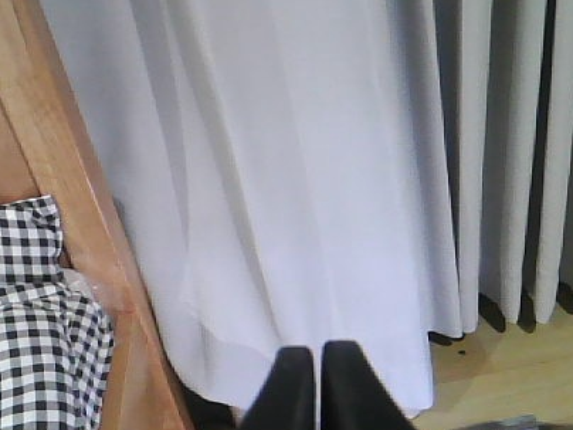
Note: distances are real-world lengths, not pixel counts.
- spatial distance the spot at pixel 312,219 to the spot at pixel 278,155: 118 mm
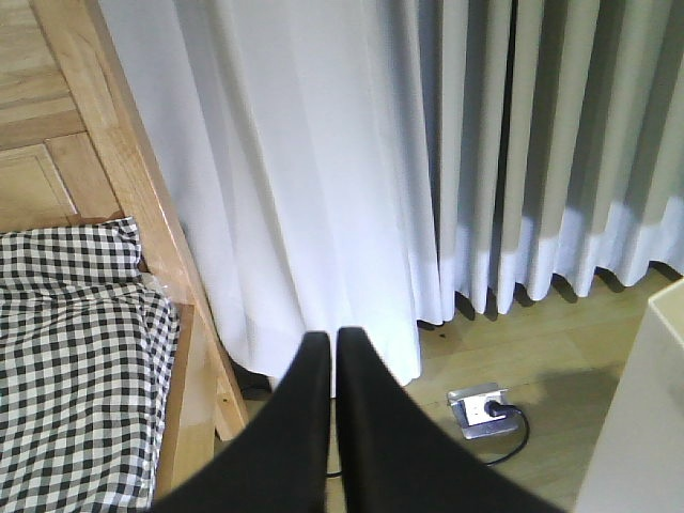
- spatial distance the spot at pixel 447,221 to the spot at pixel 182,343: 631 mm
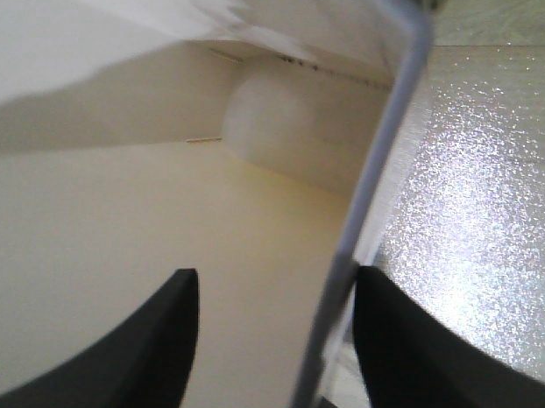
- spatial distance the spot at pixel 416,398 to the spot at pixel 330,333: 56 mm
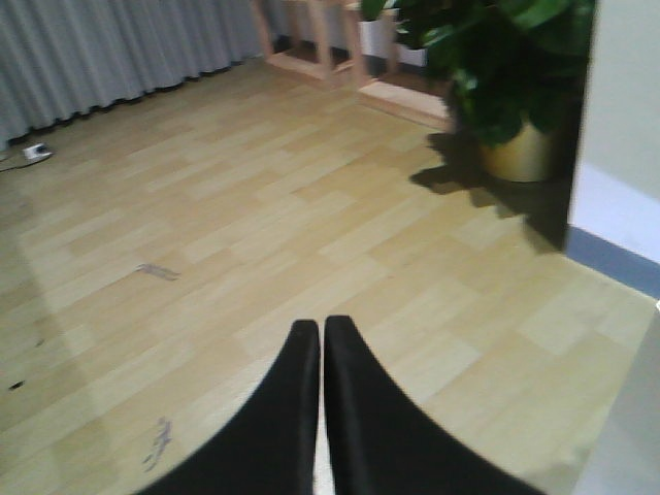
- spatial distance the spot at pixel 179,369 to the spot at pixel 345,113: 1629 mm
